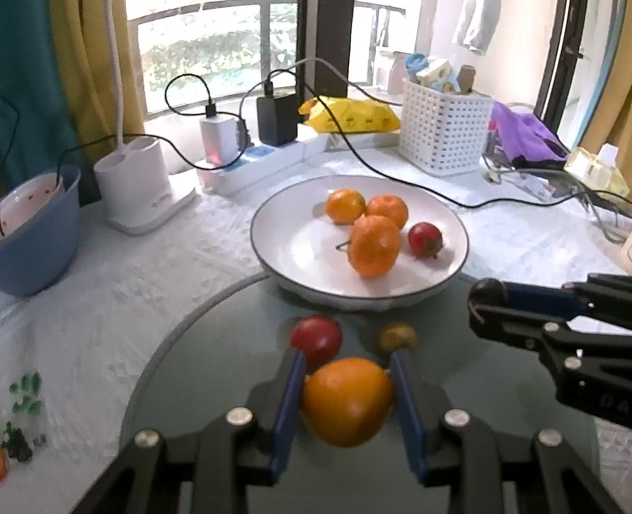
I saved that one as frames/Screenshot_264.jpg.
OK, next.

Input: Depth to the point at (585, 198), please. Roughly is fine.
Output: 346 millimetres.
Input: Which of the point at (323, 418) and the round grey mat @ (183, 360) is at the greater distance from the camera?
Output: The round grey mat @ (183, 360).
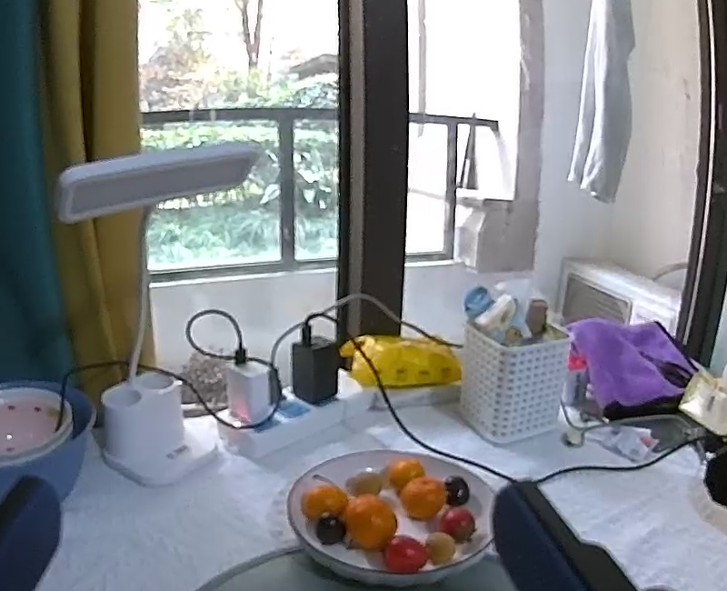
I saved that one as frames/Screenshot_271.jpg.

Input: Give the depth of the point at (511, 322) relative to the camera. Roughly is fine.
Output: 585 millimetres.
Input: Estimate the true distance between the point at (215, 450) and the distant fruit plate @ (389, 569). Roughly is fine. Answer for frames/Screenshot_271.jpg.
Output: 245 millimetres.
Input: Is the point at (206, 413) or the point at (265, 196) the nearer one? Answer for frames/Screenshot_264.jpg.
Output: The point at (206, 413).
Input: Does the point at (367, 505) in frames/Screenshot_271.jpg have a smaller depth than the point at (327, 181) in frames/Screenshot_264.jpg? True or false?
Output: False.
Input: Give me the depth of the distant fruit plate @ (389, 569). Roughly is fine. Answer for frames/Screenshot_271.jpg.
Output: 385 millimetres.
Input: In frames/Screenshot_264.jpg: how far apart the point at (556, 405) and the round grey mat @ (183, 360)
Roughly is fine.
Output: 258 millimetres.
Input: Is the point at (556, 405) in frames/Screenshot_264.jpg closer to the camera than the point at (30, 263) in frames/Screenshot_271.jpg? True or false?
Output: True.
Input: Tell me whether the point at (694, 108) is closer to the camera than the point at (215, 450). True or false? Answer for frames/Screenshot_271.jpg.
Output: False.
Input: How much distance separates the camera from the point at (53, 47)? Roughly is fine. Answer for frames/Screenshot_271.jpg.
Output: 391 millimetres.
